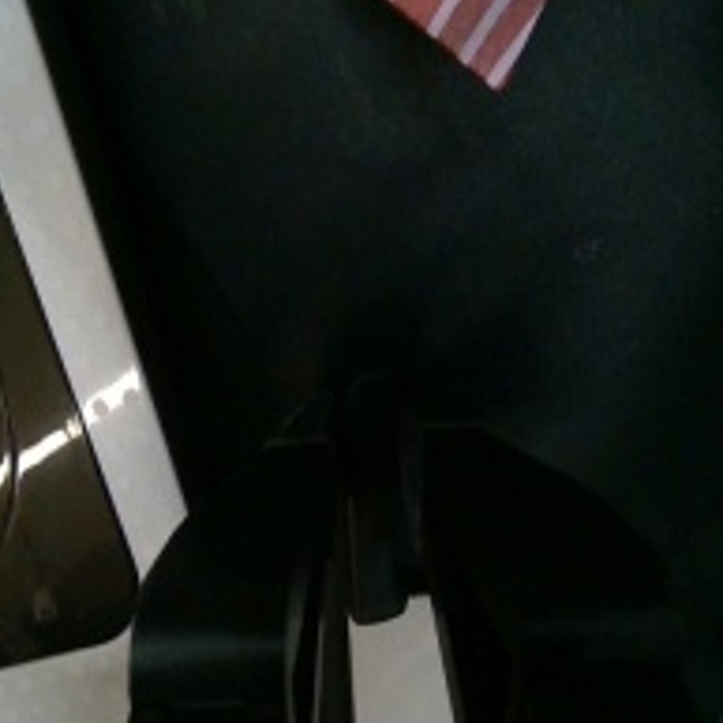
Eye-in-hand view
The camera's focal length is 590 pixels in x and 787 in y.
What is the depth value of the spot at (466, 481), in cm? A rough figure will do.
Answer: 10 cm
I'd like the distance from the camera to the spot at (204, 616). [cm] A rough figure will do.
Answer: 7 cm
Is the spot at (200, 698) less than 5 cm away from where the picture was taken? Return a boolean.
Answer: False
